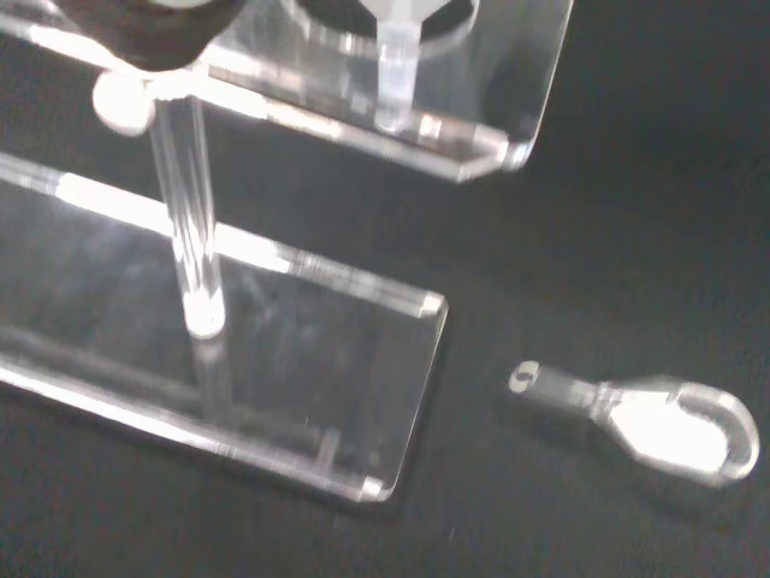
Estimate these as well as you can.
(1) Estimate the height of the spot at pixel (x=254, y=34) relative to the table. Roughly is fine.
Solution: about 18 cm
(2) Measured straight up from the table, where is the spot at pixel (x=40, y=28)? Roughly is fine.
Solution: about 18 cm
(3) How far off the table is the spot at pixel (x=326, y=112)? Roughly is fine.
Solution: about 18 cm
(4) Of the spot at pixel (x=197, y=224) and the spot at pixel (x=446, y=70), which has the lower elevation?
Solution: the spot at pixel (x=197, y=224)
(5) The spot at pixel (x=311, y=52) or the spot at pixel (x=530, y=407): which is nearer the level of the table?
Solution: the spot at pixel (x=530, y=407)
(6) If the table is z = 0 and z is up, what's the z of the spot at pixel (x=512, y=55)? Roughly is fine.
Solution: about 19 cm
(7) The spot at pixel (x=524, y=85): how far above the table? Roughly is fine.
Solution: about 19 cm
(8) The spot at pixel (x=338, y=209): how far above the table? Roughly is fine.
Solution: about 0 cm
